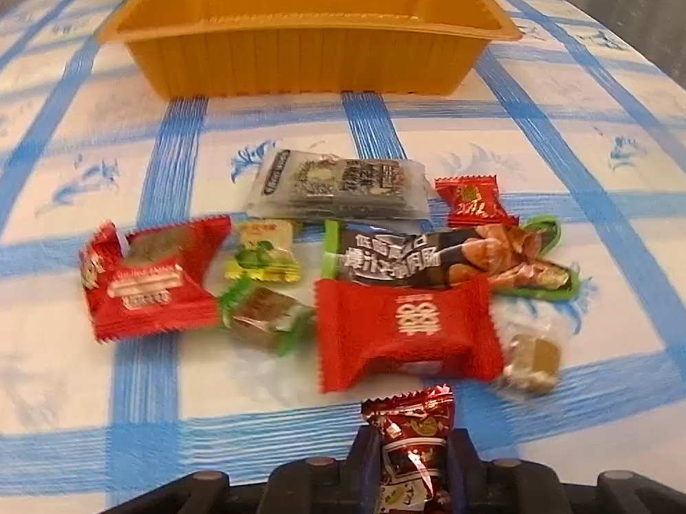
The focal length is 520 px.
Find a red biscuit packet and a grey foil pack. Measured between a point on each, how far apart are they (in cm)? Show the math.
Red biscuit packet: at (151, 279), depth ≈ 16.9 cm
Grey foil pack: at (336, 183), depth ≈ 22.7 cm
Difference in the image plane ≈ 7.6 cm
Depth difference = 22.7 − 16.9 = 5.8 cm
Total distance = √(difference in the image plane² + depth difference²) = √(7.6² + 5.8²) = 9.6 cm
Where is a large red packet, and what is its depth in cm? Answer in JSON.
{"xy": [405, 334], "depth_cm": 17.4}
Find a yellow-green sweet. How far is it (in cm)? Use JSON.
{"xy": [264, 252], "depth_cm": 20.7}
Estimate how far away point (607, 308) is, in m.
0.227
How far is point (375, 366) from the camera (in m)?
0.174
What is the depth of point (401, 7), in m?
0.422
